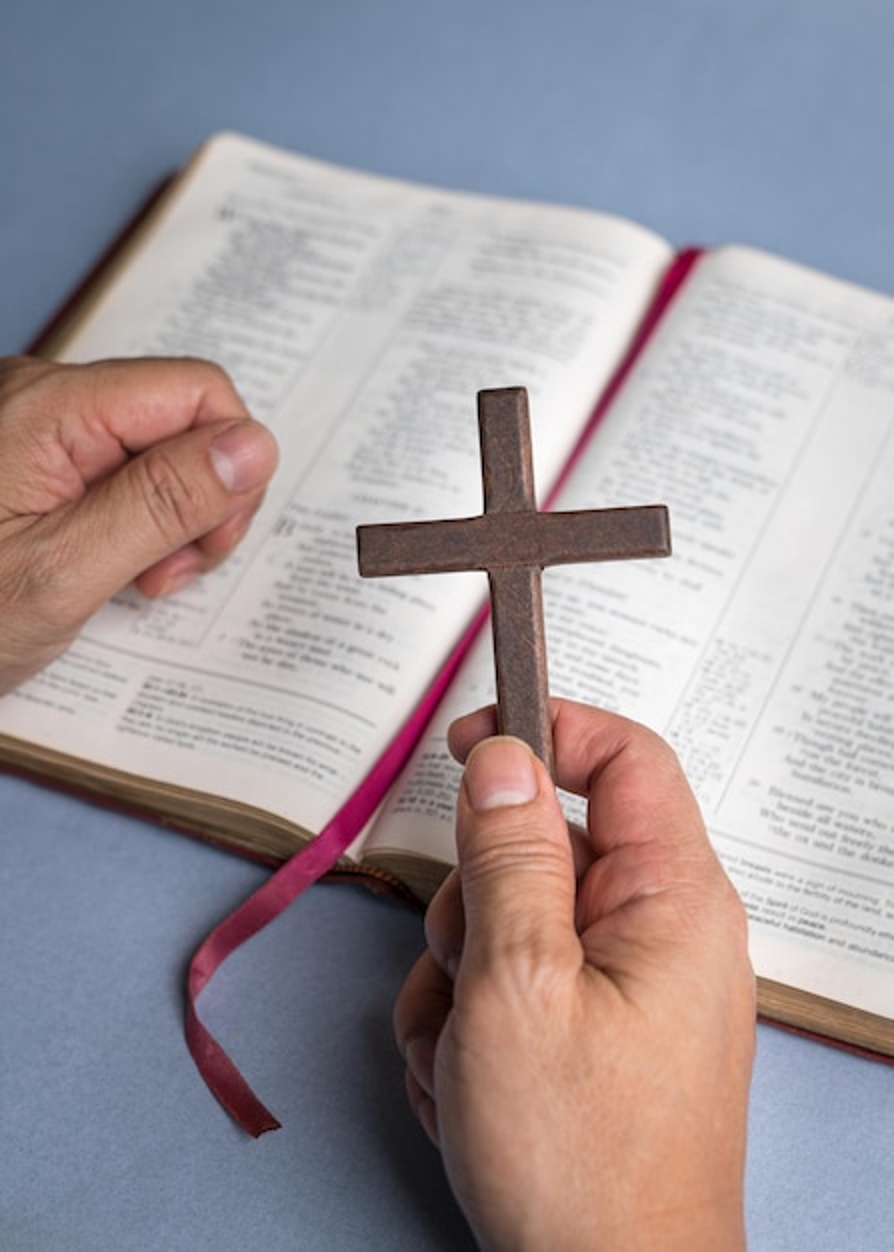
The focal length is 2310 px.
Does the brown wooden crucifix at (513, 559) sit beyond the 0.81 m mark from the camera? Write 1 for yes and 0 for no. 0
